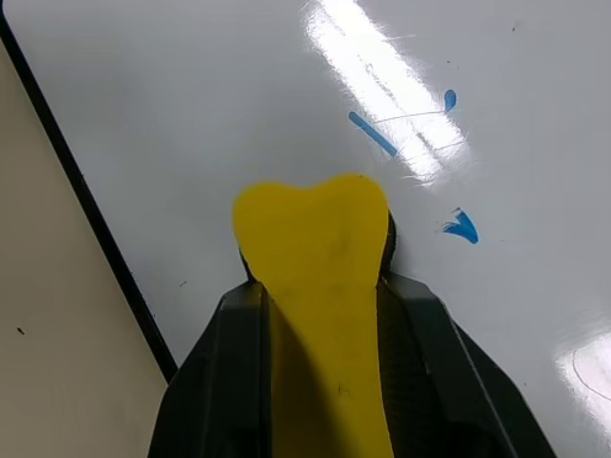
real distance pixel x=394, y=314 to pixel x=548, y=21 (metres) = 0.077
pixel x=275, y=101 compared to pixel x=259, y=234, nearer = pixel x=259, y=234
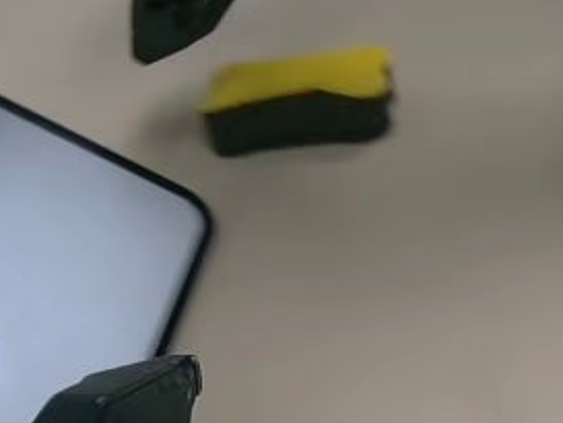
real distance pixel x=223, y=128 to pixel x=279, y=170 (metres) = 0.025
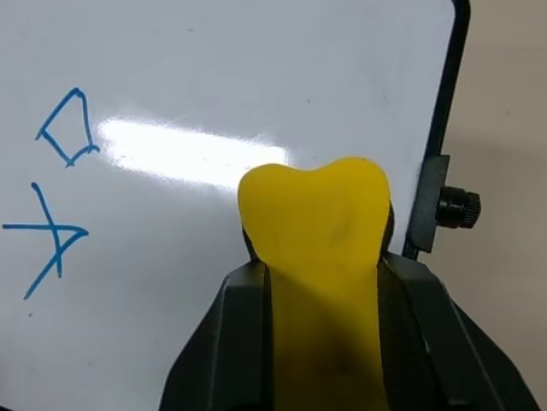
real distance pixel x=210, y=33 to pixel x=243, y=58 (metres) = 0.018
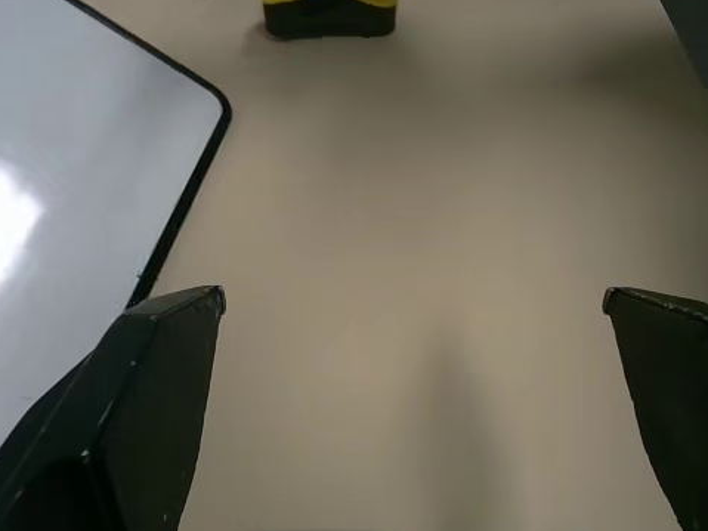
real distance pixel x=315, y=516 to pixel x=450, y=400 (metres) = 0.049
